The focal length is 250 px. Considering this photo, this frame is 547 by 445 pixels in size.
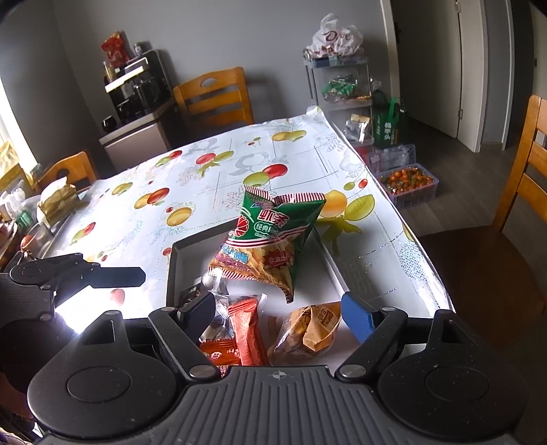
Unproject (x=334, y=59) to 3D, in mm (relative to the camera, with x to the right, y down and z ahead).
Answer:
(281, -882, 1044)

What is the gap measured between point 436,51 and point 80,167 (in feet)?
8.71

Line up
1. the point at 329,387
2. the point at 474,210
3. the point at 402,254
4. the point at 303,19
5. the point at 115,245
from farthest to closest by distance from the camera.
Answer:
the point at 474,210 > the point at 303,19 > the point at 115,245 > the point at 402,254 > the point at 329,387

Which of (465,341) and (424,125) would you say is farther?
(424,125)

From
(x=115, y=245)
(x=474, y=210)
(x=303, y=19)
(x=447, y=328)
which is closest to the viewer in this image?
(x=447, y=328)

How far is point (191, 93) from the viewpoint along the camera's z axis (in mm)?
1253

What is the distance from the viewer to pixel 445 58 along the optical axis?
145.1 cm

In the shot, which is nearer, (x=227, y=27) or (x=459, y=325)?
(x=459, y=325)

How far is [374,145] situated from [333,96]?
407 millimetres

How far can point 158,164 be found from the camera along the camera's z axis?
2.227 feet

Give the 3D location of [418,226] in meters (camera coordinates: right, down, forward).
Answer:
(0.771, -0.043, 1.263)

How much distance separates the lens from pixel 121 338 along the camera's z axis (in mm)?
63

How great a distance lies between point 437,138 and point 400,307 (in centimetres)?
233.9

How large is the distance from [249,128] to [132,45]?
1.21m

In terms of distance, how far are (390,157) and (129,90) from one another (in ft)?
5.40

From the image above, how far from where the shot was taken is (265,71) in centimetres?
127.1

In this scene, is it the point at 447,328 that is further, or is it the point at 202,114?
the point at 202,114

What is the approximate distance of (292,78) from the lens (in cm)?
130.7

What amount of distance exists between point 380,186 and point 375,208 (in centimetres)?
3.2

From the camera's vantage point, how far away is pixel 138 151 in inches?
46.39

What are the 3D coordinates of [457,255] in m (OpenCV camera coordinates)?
(0.520, 0.063, 0.609)

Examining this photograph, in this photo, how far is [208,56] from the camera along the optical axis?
1178 millimetres

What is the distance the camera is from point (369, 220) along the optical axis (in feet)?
1.04
